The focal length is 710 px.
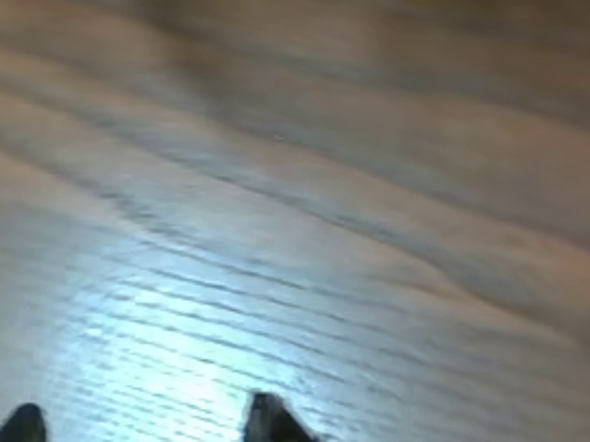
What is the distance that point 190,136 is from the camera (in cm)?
18.4

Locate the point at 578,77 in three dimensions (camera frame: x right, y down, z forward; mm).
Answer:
(59, -31, 171)

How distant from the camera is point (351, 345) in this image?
193 mm

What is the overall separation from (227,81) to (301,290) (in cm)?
5.8

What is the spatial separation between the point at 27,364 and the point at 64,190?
5.9 cm

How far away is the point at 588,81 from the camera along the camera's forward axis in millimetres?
171

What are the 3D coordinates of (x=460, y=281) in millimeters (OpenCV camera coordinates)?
(38, 15, 186)

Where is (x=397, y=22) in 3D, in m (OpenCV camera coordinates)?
(0.022, -0.046, 0.172)

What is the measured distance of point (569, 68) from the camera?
0.171 m

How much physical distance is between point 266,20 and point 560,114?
0.069 meters

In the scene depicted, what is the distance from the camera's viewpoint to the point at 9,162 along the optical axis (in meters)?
0.191

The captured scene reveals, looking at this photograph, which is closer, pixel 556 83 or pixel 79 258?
pixel 556 83

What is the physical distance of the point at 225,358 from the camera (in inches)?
7.82

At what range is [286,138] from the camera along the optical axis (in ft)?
0.594

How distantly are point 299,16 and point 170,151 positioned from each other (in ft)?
0.154

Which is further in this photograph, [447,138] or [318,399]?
[318,399]

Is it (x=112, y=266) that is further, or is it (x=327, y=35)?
(x=112, y=266)

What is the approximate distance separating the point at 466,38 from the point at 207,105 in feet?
0.202

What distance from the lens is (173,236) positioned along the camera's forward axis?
0.628 feet

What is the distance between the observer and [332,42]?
6.86 inches
